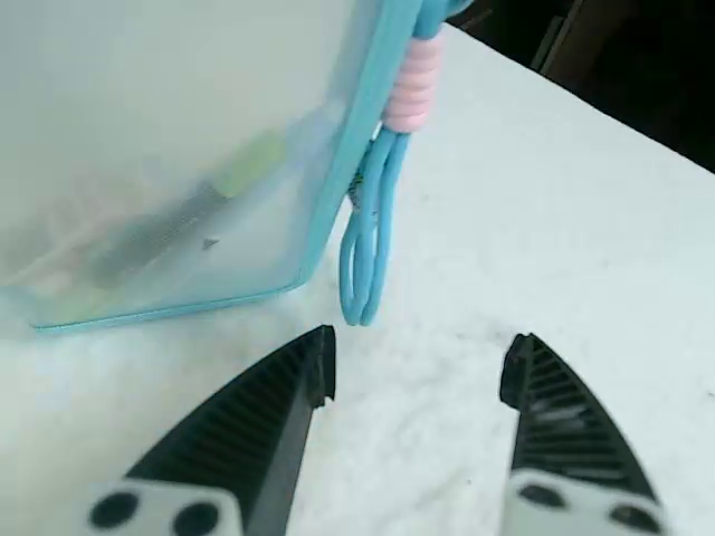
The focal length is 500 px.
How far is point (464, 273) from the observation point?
0.969ft

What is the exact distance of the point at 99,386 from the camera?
0.22 meters

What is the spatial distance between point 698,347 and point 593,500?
26.2 cm

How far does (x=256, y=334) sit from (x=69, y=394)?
83 mm

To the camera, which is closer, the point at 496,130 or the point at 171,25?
the point at 171,25

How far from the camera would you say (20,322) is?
23.4 centimetres

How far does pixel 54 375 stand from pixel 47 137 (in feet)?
0.42

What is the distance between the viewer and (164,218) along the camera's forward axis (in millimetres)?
182

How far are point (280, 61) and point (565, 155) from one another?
30.1 cm

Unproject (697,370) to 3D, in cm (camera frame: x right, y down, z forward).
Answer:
(18.3, 5.7, 27.9)

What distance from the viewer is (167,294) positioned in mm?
224

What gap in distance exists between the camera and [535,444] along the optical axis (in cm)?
9.5

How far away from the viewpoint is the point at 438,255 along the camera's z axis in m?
0.30

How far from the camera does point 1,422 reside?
0.673ft

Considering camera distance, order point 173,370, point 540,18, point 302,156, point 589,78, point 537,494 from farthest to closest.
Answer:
point 540,18
point 589,78
point 173,370
point 302,156
point 537,494

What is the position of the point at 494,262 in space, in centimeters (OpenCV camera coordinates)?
(7.6, -0.3, 30.4)

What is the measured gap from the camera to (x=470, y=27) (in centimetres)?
135.1

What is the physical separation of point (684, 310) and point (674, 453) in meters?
0.10

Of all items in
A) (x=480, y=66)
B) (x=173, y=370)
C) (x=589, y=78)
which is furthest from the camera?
(x=589, y=78)

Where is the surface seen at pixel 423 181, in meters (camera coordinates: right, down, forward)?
(0.038, -0.058, 0.339)

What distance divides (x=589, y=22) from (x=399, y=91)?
106.7cm

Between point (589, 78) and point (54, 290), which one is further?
point (589, 78)

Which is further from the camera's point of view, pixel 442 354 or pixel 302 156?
pixel 442 354
